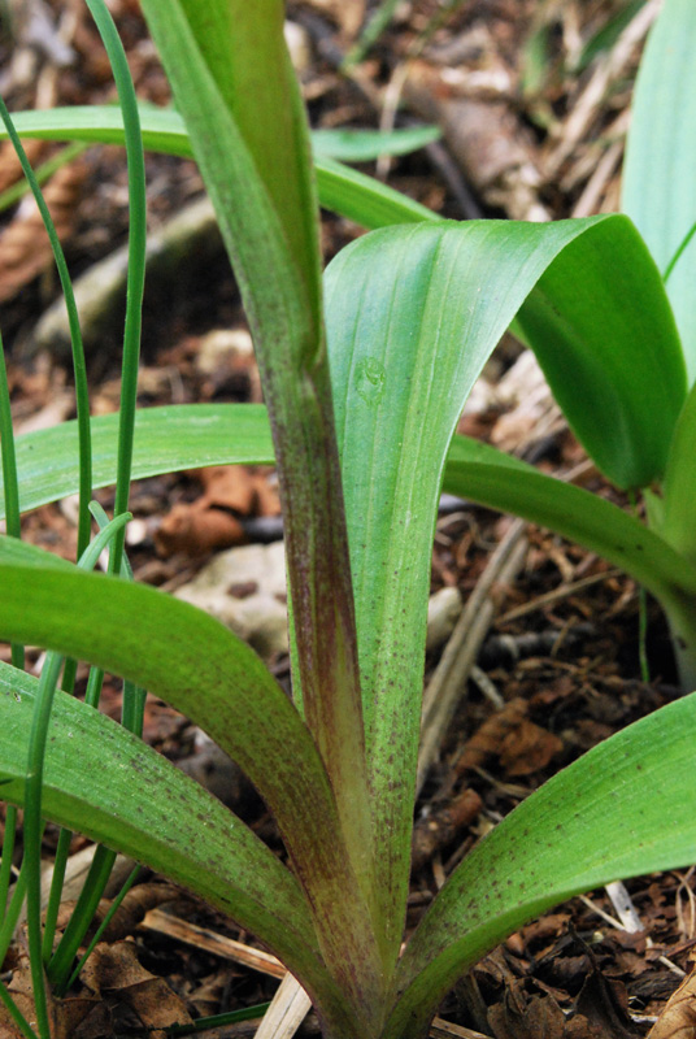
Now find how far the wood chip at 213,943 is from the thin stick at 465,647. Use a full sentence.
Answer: The vector from the thin stick at 465,647 to the wood chip at 213,943 has a length of 9.9cm.
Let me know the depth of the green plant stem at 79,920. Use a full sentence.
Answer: From the viewpoint of this photo, the green plant stem at 79,920 is 22.5cm away.
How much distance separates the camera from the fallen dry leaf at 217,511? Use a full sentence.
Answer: The camera's distance to the fallen dry leaf at 217,511 comes out to 40.8cm.
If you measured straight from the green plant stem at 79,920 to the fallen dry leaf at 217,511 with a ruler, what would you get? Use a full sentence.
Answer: The real-world distance between the green plant stem at 79,920 and the fallen dry leaf at 217,511 is approximately 19.5cm.
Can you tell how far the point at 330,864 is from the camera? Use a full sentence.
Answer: Along the camera's viewing axis, the point at 330,864 is 21.0cm out.
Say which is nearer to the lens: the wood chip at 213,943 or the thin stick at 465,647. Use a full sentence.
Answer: Between the wood chip at 213,943 and the thin stick at 465,647, the one more in the foreground is the wood chip.
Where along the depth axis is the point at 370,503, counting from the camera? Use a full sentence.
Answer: In this image, the depth of the point at 370,503 is roughly 23.5cm.
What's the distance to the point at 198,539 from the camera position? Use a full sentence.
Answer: In camera coordinates, the point at 198,539 has a depth of 39.7cm.
